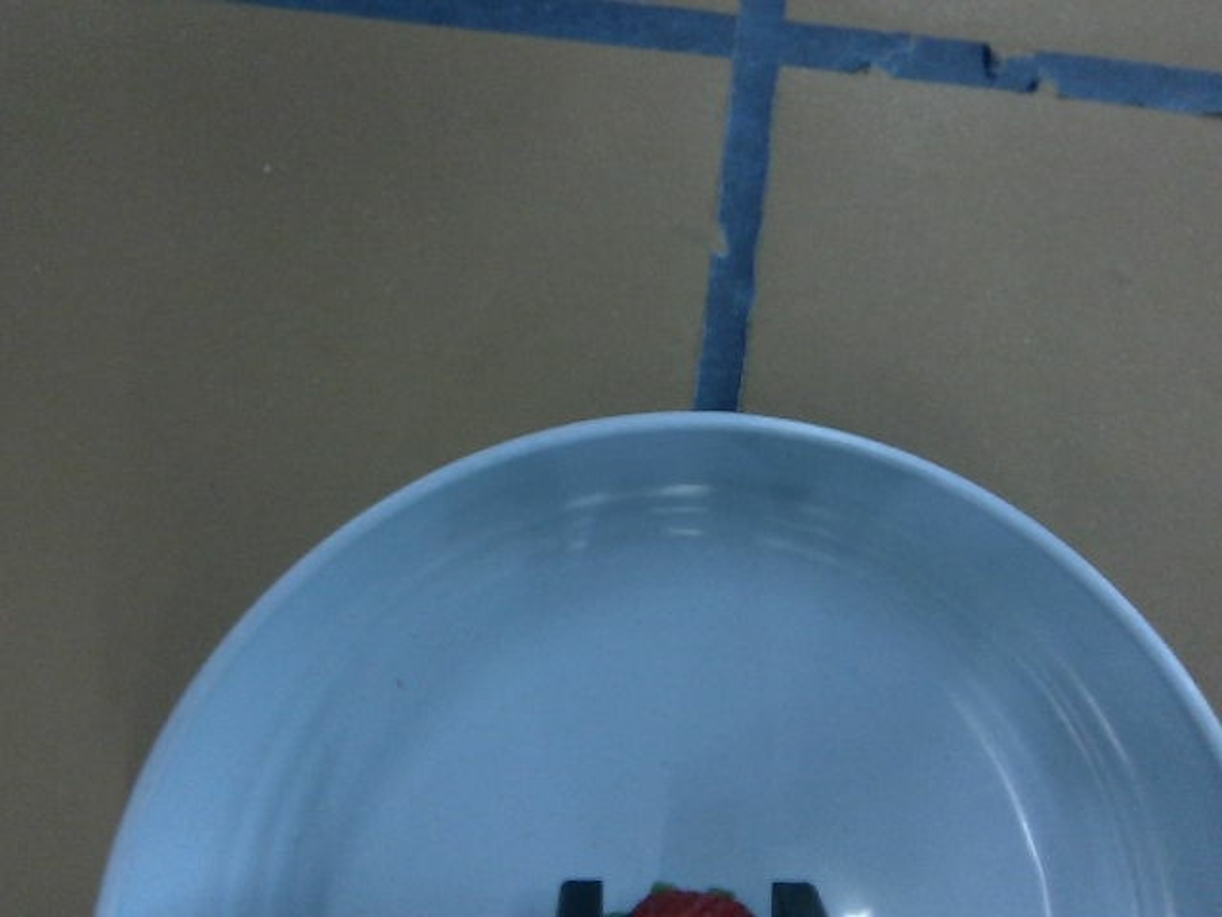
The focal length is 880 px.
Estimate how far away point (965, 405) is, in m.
0.18
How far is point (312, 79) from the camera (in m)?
0.18
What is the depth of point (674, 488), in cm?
16.3
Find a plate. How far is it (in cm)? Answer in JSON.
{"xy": [671, 650], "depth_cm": 17.0}
